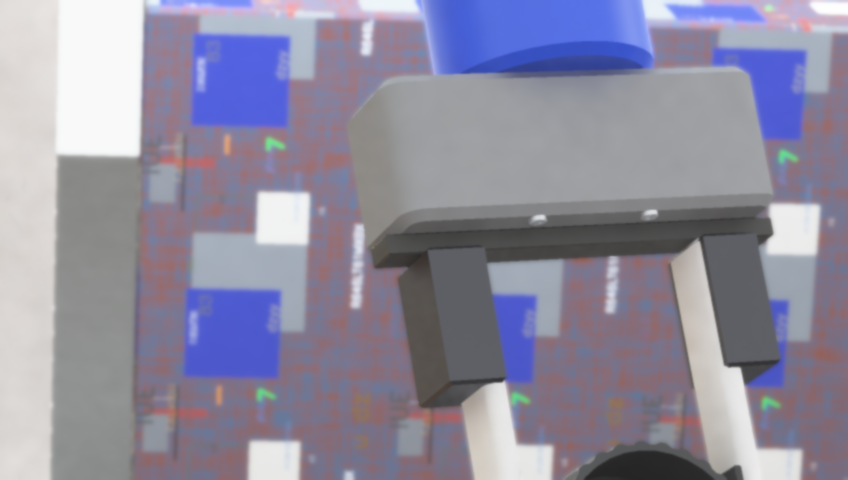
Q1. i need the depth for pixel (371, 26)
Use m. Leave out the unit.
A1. 3.65

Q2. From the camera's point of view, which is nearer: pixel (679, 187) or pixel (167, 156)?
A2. pixel (679, 187)

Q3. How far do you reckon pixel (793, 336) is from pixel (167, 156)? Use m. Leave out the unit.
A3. 0.69

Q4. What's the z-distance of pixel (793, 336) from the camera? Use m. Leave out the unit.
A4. 3.77

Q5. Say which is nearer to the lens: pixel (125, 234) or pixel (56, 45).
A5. pixel (56, 45)

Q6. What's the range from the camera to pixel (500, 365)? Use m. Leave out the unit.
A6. 0.96

